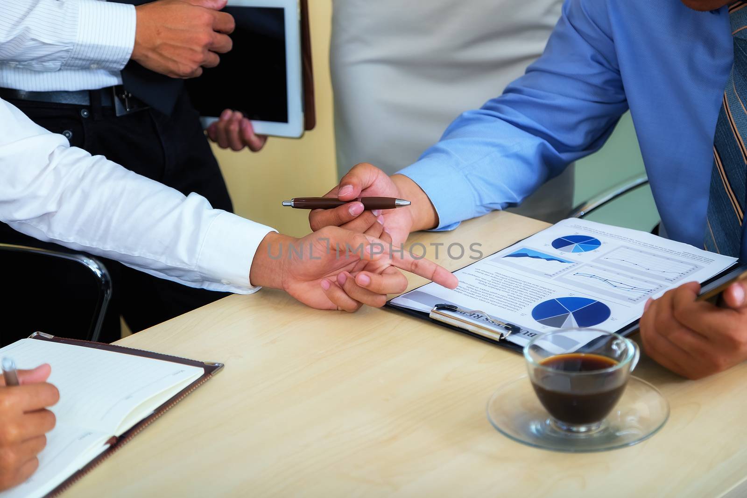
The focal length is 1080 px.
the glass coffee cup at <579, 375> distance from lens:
81.9 cm
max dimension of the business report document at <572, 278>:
33.7 cm
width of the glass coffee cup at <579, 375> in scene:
8.1 cm
